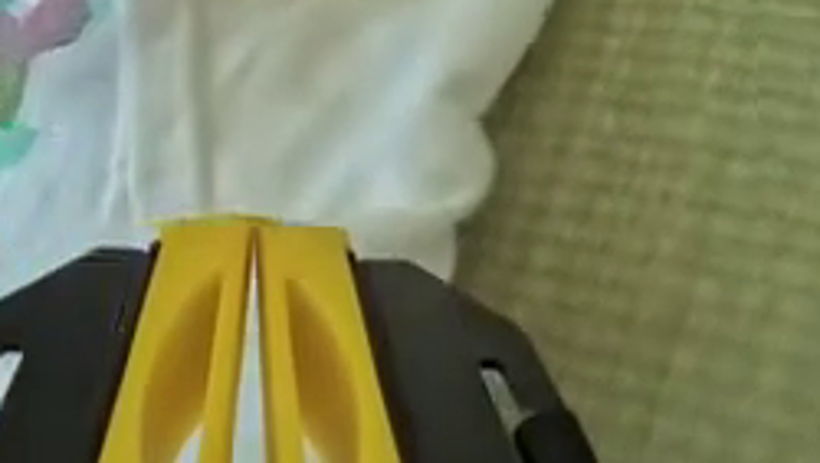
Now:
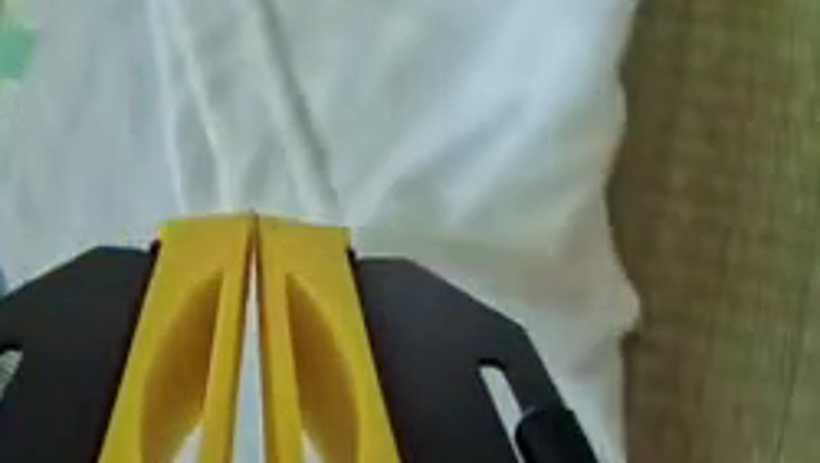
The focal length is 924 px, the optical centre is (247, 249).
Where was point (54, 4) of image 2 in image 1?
[54, 108]
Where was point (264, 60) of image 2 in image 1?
[188, 152]
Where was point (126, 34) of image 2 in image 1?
[95, 131]
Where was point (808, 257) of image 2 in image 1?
[669, 345]
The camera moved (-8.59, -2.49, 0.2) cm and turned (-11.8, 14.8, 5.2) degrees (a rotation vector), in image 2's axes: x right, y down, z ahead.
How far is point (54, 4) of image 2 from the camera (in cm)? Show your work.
Match in image 1: (54, 108)
Lens distortion: small
With the camera's turn undone = (54, 108) rotated by (11.8, -14.8, -5.2) degrees = (-260, -89)
Disparity in x = -260 - 54 = -314 px
Pixels from centre = -260 - 247 = -507 px
Depth = (focal length * move right - pixels from centre * move ahead) / disparity = (924 * (-8.59) - (-507) * 0.2) / (-314) = (-7937.16 - (-101.4)) / (-314) = -7835.76 / (-314) = 25.0 cm
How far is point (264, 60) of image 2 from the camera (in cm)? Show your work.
Match in image 1: (188, 152)
Lens distortion: small
With the camera's turn undone = (188, 152) rotated by (11.8, -14.8, -5.2) degrees = (-89, -41)
Disparity in x = -89 - 264 = -353 px
Pixels from centre = -89 - 247 = -336 px
Depth = (focal length * move right - pixels from centre * move ahead) / disparity = (924 * (-8.59) - (-336) * 0.2) / (-353) = (-7937.16 - (-67.2)) / (-353) = -7869.96 / (-353) = 22.3 cm
